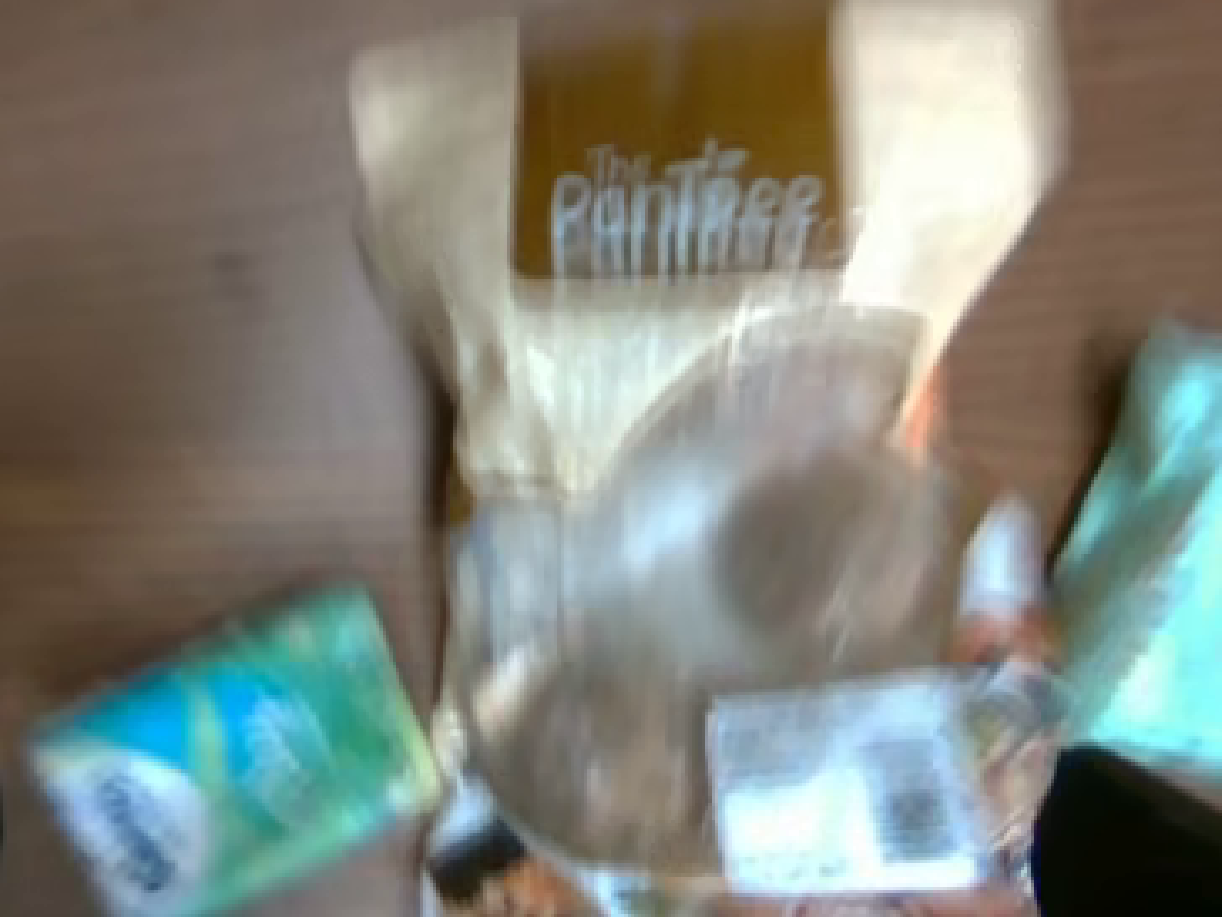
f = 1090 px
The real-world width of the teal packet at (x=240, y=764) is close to 7.2 centimeters.
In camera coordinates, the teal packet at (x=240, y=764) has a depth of 22.5 centimeters.
